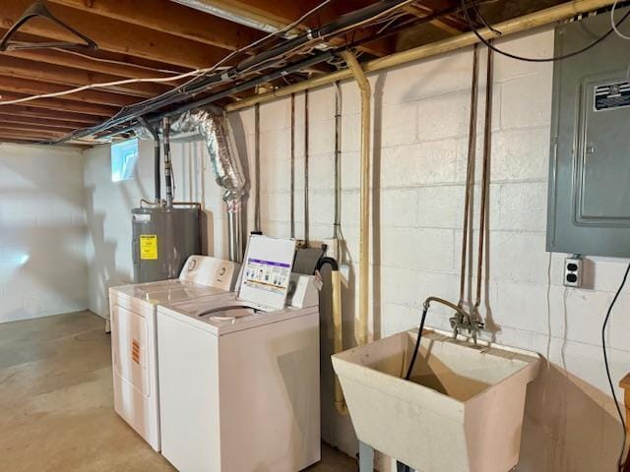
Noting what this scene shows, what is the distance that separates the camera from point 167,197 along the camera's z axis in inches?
140

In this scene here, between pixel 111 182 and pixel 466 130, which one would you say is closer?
pixel 466 130

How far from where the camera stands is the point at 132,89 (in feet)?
9.72

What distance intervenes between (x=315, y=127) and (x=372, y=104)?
425 mm

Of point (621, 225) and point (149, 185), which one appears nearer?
point (621, 225)

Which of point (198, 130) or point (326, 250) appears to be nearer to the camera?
point (326, 250)

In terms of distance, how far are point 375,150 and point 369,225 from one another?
0.39 m

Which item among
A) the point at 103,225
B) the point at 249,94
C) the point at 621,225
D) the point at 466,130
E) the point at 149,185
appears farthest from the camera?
the point at 103,225

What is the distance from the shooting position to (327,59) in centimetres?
215

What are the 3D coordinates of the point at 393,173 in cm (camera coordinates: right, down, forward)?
(40, -32, 228)

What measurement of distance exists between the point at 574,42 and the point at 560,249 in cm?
72

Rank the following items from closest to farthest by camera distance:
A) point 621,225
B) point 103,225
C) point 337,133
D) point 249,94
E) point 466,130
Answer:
point 621,225 < point 466,130 < point 337,133 < point 249,94 < point 103,225

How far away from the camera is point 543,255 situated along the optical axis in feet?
5.83

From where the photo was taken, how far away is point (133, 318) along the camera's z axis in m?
2.72

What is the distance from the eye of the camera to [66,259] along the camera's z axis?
5711 mm

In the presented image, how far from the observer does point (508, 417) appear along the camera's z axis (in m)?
1.63

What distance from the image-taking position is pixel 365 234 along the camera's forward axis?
2318 millimetres

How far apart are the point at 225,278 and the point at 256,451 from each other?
1148 millimetres

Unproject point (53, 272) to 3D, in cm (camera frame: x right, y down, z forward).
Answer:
(-328, 46, 562)

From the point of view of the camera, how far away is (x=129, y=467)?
249 centimetres

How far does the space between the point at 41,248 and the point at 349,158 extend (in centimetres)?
471

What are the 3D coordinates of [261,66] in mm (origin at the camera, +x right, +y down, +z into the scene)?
(-261, -826, 2180)

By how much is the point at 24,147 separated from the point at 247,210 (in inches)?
147
